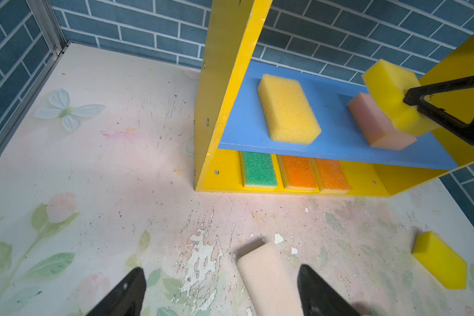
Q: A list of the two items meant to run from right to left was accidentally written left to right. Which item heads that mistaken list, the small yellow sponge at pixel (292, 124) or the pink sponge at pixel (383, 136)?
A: The small yellow sponge.
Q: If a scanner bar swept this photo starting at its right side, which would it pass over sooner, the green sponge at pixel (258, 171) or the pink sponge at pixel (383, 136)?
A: The pink sponge.
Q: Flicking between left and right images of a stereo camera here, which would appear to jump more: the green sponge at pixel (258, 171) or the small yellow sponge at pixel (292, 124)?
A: The small yellow sponge.
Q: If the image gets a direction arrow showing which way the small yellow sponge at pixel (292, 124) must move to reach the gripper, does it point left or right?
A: Left.
